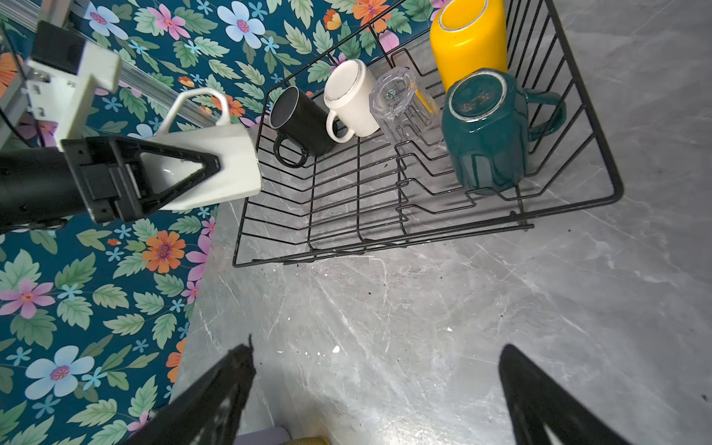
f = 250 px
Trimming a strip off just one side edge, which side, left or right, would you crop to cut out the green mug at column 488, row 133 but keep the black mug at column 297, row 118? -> right
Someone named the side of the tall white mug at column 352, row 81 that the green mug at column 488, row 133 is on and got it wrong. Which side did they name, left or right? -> left
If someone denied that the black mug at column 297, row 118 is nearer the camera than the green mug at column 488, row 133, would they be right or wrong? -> right
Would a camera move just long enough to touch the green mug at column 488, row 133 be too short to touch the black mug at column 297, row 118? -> yes
